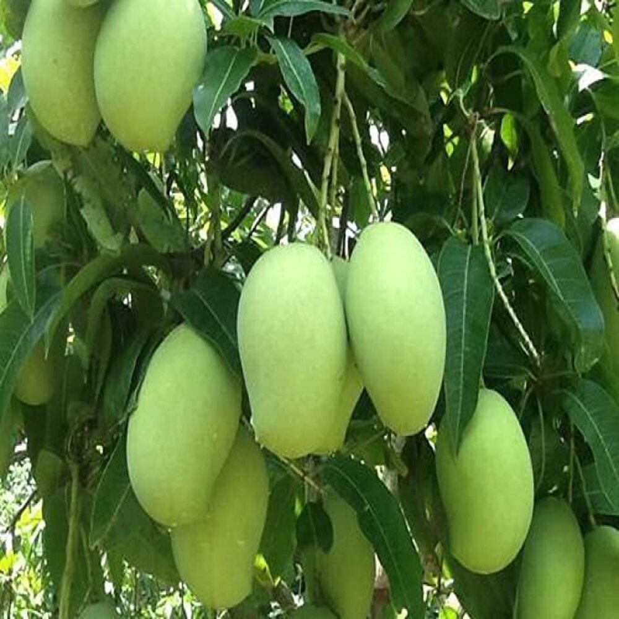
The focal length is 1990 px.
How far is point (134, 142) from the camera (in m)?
1.357
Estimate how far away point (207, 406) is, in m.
1.364
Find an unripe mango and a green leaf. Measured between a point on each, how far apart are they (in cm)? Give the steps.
Unripe mango: at (291, 348), depth ≈ 127.8 cm
Green leaf: at (464, 329), depth ≈ 142.1 cm
Gap across the image ≈ 12.2 cm
Depth gap = 142.1 - 127.8 = 14.3 cm
Straight-line distance = √(gap across the image² + depth gap²) = √(12.2² + 14.3²) = 18.8 cm
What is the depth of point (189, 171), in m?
1.732
